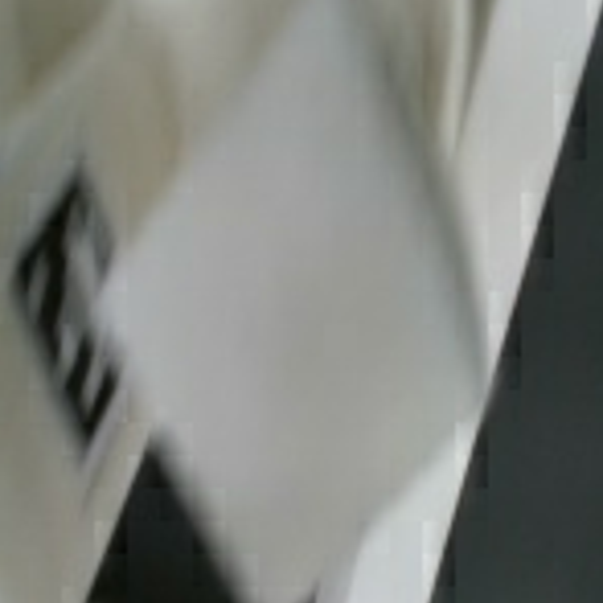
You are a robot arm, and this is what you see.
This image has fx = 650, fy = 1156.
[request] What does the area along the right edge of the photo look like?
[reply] A plain dark gray surface
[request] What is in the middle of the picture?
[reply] It is a blurry, flat, pale gray piece with straight edges and corners, set at a slant.
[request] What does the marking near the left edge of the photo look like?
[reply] It is a blurry black-and-white blocky pattern, like a printed square tag.
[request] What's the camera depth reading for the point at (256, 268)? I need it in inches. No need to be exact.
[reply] Roughly 3 in.
